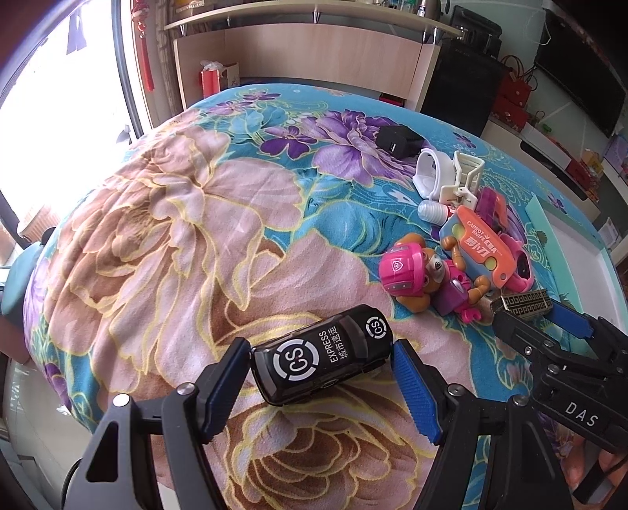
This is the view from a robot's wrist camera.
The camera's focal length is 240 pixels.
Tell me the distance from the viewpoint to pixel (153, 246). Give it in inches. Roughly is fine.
6 inches
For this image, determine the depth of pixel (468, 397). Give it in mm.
64 millimetres
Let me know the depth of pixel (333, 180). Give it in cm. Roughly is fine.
20 centimetres
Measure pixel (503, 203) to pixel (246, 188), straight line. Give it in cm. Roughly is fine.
27 centimetres
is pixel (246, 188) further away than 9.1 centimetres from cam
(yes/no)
yes
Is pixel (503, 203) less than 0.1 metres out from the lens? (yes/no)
no
